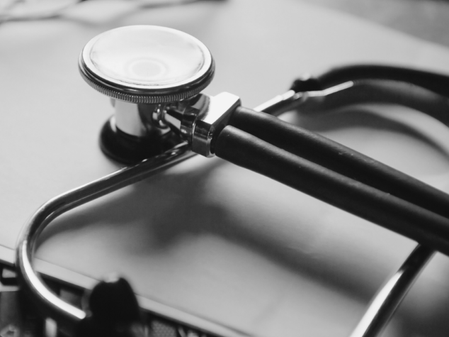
Report the depth value at the chrome connector.
A. 24.6 centimetres B. 47.5 centimetres

A

